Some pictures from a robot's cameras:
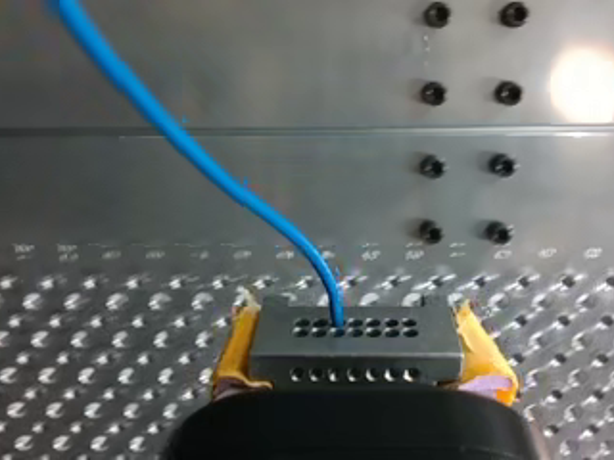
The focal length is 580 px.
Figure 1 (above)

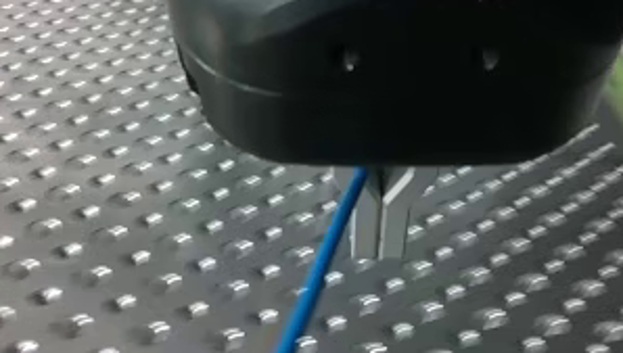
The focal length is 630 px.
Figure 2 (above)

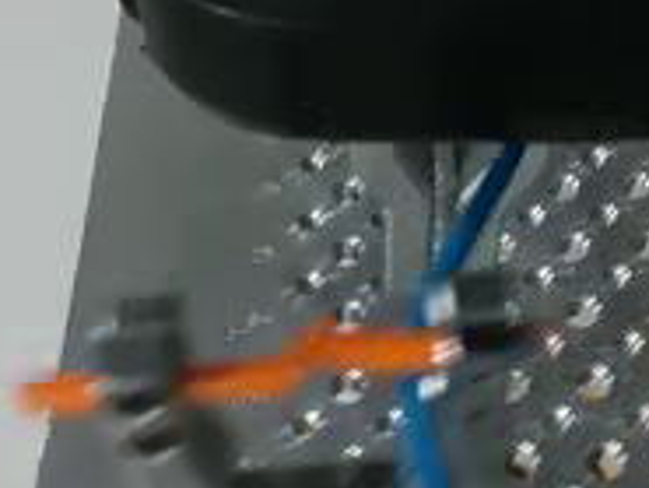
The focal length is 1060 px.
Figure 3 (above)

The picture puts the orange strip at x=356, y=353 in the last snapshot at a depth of 8 cm.
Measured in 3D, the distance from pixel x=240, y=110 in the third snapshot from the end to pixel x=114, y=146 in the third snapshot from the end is 6 cm.
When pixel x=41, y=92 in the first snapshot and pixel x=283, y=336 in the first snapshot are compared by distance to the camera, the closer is pixel x=283, y=336 in the first snapshot.
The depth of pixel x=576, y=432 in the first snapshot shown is 28 cm.
